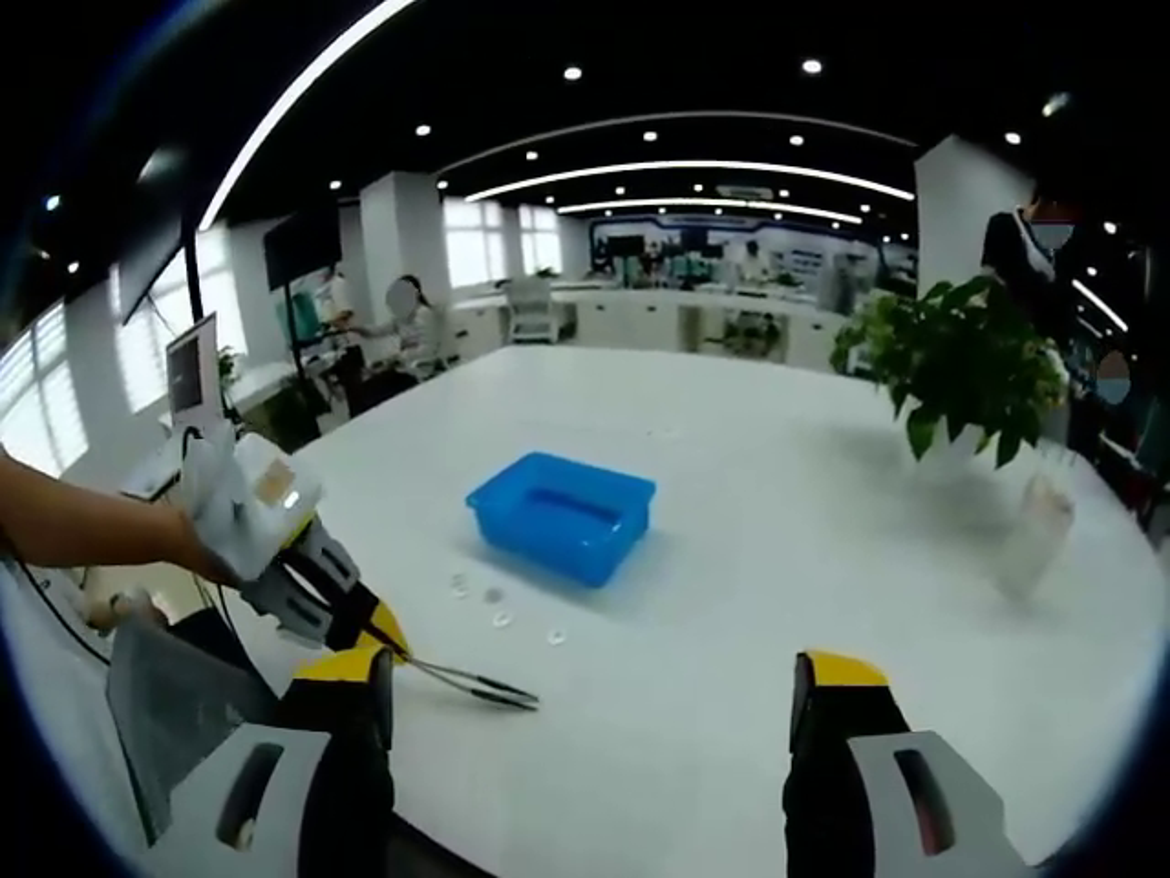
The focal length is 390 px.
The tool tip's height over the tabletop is 152 millimetres.
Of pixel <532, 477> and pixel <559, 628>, pixel <559, 628> is lower.
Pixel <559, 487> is 18 millimetres above the tabletop.
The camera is 269 millimetres above the tabletop.
